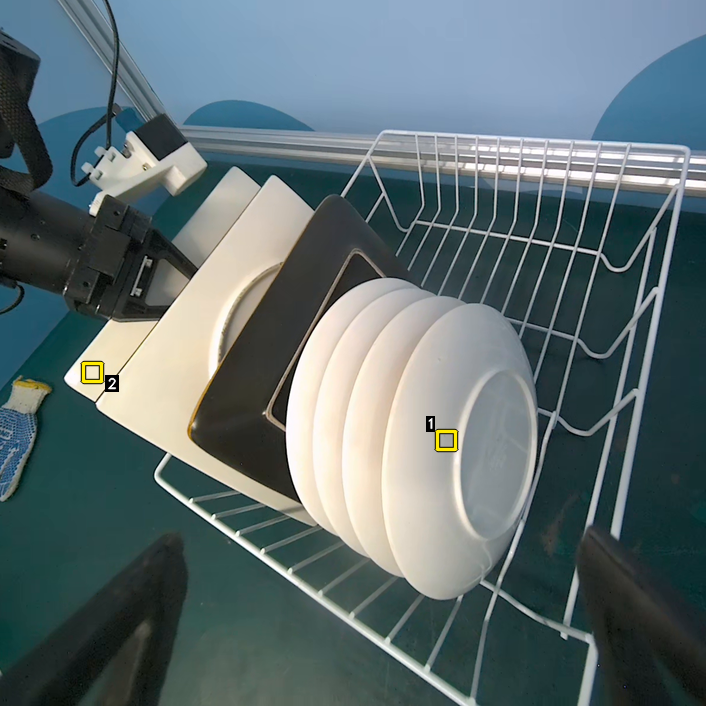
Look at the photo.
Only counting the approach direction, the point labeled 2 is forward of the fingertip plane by 0.167m.
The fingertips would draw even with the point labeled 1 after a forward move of 0.124m.
